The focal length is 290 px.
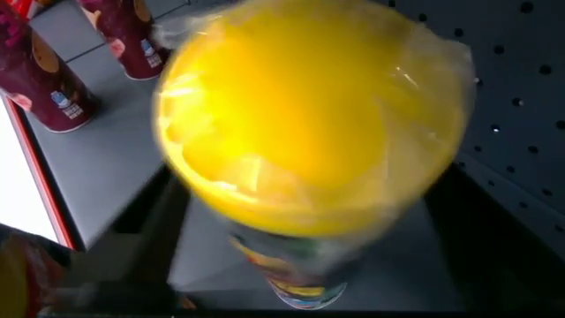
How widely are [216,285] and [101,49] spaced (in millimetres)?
395

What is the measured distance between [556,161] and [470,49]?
0.298 ft

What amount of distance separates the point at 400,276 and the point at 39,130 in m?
0.42

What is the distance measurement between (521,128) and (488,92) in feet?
0.10

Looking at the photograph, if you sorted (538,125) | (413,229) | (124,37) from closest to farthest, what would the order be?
1. (538,125)
2. (413,229)
3. (124,37)

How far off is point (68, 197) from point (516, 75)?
0.39 meters

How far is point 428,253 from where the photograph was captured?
23.6cm

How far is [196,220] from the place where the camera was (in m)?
0.27

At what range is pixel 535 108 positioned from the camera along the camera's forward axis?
0.18 m

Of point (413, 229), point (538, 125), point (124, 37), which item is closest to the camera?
point (538, 125)

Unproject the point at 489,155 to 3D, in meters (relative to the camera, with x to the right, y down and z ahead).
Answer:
(0.161, -0.003, 0.219)

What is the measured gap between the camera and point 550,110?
17.1cm

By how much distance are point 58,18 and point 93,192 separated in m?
0.40

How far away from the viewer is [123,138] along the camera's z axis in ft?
1.08

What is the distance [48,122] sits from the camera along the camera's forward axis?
0.32 metres

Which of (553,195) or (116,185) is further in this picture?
(116,185)

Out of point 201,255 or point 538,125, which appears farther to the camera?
point 201,255

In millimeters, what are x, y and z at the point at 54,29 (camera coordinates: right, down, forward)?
(-377, -219, 481)

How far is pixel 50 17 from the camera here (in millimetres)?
511

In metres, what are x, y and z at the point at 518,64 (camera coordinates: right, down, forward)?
(0.143, -0.057, 0.170)

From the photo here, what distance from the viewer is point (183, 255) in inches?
9.90

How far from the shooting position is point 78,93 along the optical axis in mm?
324

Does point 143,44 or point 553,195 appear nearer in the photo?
point 553,195
